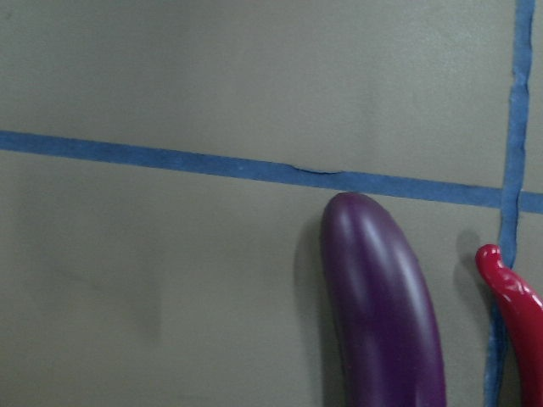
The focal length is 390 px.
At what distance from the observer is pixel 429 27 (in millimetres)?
199

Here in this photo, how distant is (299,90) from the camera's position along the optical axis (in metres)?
0.198

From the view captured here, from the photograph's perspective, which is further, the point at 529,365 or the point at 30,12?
the point at 30,12

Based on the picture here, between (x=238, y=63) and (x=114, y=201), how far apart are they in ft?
0.306

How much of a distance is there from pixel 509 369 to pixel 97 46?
0.259m

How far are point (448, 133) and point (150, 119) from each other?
0.488 feet

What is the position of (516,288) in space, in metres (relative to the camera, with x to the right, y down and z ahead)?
(0.108, 0.037, 0.174)

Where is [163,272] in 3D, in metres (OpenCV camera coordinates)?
(-0.053, 0.033, 0.194)

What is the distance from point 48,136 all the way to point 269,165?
0.367ft

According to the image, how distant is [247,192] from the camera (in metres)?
0.196

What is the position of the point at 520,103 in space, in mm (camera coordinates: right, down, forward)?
(124, -51, 196)

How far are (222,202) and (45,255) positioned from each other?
9.2cm

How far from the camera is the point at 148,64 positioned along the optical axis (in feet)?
0.656

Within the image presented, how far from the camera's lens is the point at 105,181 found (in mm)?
197

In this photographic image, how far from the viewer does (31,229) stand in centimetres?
19.6

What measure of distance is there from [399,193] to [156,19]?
151 millimetres

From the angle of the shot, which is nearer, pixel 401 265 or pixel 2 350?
pixel 401 265

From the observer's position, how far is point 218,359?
0.192 metres

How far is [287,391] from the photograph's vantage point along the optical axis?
19.1 cm

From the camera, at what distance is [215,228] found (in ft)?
0.641
